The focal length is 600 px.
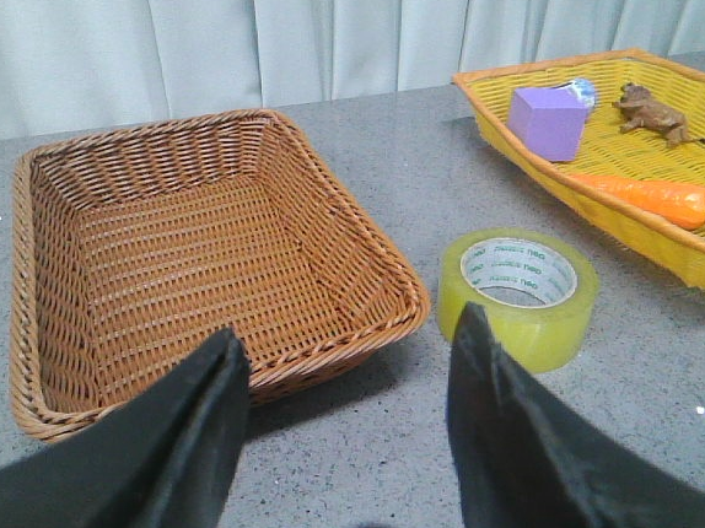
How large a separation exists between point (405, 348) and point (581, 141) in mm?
387

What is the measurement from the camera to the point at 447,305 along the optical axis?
1.411 feet

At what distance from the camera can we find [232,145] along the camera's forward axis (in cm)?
59.7

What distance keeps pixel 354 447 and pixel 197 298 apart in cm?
17.4

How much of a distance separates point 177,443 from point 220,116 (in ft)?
1.774

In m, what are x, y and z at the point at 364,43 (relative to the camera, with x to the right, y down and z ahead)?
(0.015, -0.286, 0.771)

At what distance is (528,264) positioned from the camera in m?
0.471

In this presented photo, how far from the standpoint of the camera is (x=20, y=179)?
0.496 metres

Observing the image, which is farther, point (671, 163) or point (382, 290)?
point (671, 163)

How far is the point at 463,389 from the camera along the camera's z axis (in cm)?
11.0

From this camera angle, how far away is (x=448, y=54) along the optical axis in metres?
0.816

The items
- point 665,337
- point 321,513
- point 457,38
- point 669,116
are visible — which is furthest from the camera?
point 457,38

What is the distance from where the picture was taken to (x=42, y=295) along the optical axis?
397mm

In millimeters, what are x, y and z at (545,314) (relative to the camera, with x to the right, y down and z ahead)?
(127, 33, 397)

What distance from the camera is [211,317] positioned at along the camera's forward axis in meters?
0.448

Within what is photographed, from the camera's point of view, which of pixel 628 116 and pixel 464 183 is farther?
pixel 628 116

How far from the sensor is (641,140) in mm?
687

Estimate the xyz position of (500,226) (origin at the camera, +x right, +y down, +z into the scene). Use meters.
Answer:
(0.138, -0.035, 0.561)

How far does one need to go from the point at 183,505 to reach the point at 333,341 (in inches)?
10.48

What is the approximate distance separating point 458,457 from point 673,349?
0.391 metres

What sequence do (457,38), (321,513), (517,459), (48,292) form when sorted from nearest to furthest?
(517,459) < (321,513) < (48,292) < (457,38)

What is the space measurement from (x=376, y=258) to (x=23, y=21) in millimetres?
487

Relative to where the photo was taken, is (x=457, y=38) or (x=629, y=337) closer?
(x=629, y=337)
